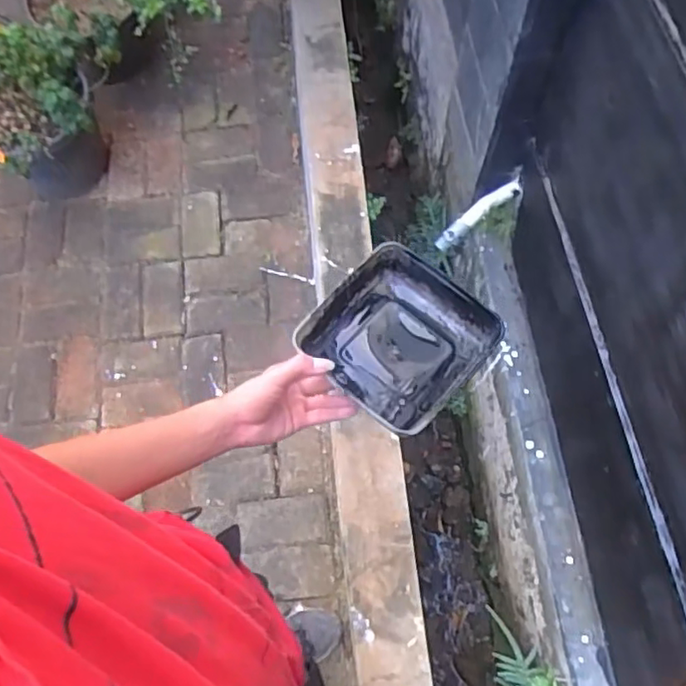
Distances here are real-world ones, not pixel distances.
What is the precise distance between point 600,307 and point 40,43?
1.27 meters

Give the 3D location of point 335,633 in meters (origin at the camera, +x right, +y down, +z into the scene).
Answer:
(-0.016, 0.598, 1.293)

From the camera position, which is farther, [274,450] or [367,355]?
[274,450]

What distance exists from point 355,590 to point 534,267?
83.5 centimetres

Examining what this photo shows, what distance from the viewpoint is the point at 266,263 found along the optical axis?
1.64 meters

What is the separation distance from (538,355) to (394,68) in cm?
131.0

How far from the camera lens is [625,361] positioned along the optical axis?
3.314ft

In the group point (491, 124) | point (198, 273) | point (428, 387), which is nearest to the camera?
point (428, 387)

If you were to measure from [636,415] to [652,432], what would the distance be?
5.4 centimetres

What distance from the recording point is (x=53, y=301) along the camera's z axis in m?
1.62

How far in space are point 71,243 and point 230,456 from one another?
2.424ft

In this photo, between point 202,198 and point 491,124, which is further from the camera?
point 202,198

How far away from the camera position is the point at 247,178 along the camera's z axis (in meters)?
1.75

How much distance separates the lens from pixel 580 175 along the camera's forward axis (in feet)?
3.76

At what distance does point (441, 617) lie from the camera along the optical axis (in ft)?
5.71

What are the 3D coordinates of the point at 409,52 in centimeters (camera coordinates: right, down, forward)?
(21.7, -95.5, 206.4)

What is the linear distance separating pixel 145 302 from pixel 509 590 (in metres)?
1.13

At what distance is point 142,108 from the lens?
1839mm

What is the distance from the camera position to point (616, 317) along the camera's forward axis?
3.388 ft

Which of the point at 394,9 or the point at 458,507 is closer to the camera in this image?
the point at 458,507

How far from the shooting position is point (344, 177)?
59.79 inches

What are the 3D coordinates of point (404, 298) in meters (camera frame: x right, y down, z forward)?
(0.067, -0.048, 0.684)

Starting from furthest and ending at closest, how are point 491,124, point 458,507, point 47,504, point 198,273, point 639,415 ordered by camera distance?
point 458,507
point 198,273
point 491,124
point 639,415
point 47,504
